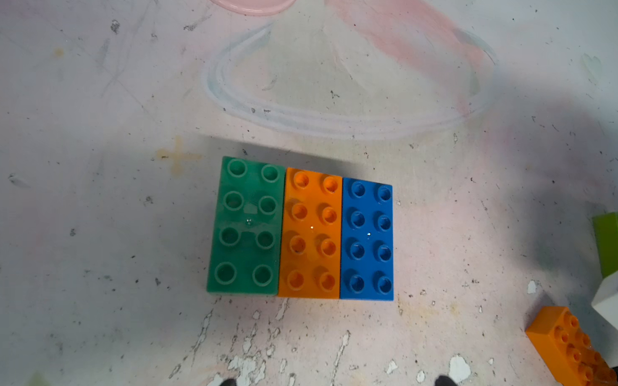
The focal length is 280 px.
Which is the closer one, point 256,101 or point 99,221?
point 99,221

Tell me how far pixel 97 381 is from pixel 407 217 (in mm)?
203

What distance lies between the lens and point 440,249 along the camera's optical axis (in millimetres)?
206

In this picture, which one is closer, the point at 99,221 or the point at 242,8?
the point at 99,221

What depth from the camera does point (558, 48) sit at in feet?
1.032

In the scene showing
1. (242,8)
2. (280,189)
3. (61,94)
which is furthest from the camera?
(242,8)

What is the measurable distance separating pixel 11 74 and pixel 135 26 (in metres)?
0.069

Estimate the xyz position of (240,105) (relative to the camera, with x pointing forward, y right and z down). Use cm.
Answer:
(20.3, -4.5, -5.4)

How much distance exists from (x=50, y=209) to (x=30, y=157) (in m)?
0.029

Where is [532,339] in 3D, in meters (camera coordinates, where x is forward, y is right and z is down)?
(0.199, 0.178, 0.108)

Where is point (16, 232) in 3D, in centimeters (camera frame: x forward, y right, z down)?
(15.7, -14.7, 1.9)

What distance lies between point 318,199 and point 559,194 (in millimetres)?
258

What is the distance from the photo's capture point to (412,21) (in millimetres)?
266

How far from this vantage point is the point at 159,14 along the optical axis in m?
0.209

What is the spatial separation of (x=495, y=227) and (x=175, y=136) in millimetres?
250

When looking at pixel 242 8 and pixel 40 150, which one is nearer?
pixel 40 150

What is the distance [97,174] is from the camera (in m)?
0.172

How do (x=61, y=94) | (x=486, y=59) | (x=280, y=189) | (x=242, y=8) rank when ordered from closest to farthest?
(x=280, y=189)
(x=61, y=94)
(x=242, y=8)
(x=486, y=59)

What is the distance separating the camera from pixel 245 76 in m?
0.210

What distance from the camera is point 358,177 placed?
0.207 metres

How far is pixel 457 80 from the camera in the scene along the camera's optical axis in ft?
0.852

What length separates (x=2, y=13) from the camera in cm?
18.8

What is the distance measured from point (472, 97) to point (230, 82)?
0.698 feet
